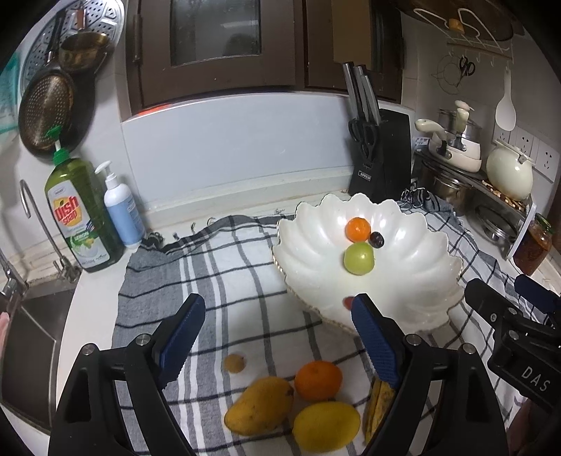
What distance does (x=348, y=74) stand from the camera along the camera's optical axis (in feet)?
1.074

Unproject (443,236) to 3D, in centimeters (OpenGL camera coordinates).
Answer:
(27.2, 0.2, -28.0)

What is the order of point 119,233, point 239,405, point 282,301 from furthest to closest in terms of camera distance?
point 119,233 → point 282,301 → point 239,405

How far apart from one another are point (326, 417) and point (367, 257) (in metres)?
0.216

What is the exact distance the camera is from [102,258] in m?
0.320

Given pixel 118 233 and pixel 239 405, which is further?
pixel 118 233

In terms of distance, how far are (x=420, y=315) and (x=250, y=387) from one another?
22.8cm

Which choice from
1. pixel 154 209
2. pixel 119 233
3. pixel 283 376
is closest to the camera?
pixel 283 376

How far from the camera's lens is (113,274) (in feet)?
1.066

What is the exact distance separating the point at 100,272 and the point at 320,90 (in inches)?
25.89

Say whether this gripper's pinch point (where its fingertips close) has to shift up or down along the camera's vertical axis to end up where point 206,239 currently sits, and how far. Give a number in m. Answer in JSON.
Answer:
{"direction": "up", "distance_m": 0.032}

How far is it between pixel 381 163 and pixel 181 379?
0.519 metres

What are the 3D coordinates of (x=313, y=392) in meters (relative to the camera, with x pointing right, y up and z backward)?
(0.033, -0.144, -0.163)

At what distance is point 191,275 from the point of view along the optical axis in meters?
0.326

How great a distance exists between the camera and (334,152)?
19.60 inches

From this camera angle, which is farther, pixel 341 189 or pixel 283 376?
pixel 341 189

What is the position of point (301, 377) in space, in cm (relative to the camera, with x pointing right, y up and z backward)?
(2.3, -13.5, -17.7)

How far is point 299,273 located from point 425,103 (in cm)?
67.2

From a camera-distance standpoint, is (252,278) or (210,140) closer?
(252,278)

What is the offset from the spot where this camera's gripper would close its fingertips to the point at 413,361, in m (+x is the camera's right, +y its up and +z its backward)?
(0.049, -0.009, 0.074)

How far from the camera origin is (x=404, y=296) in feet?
0.893

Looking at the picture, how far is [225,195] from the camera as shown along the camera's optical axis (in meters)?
0.454

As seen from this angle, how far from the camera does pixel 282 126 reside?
0.418m

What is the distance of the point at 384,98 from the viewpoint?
507 millimetres

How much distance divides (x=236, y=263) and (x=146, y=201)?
260mm

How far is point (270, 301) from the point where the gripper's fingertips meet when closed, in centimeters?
16.7

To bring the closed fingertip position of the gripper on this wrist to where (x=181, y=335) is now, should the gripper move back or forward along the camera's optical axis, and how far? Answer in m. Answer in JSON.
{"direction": "back", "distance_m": 0.052}
